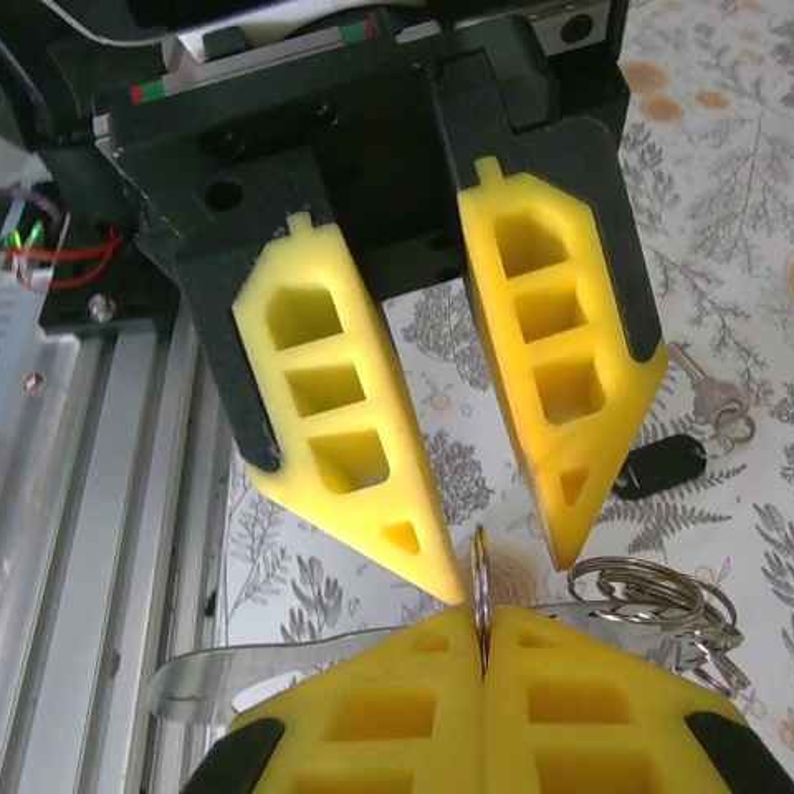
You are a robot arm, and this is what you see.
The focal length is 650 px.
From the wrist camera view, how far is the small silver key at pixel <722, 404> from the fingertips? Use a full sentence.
The distance separating the small silver key at pixel <722, 404> from the fingertips is 25.5 cm.

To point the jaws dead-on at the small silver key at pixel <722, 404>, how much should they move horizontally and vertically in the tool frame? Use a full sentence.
To center the small silver key at pixel <722, 404> on the tool axis, the gripper moves 12.2 cm right and 6.5 cm down.

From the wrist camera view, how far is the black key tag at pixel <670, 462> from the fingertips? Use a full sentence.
The distance separating the black key tag at pixel <670, 462> from the fingertips is 22.0 cm.

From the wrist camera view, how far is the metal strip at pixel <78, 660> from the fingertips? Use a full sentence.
The distance separating the metal strip at pixel <78, 660> from the fingertips is 24.2 cm.

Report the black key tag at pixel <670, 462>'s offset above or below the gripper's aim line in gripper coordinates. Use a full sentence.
For the arm to point straight at the black key tag at pixel <670, 462>, its up/down shift in the gripper's own frame is 8.0 cm down.

